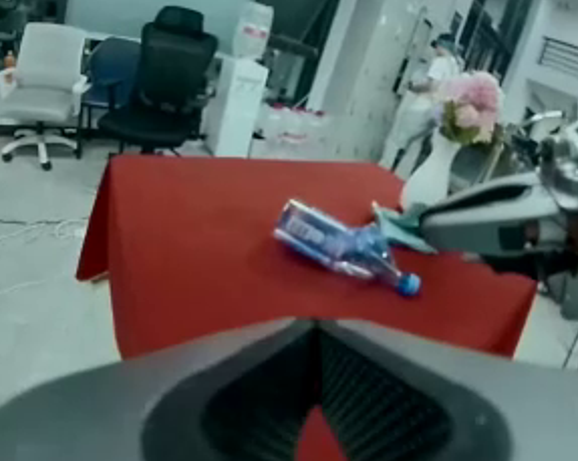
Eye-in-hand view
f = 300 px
Let me know the depth of point (71, 361). Give it in m. Roughly is fine. Digits only.
0.9
Is point (291, 184) more distant from the camera than 0.3 m?
Yes.
Point (448, 13): less than 8 m from camera?
Yes.
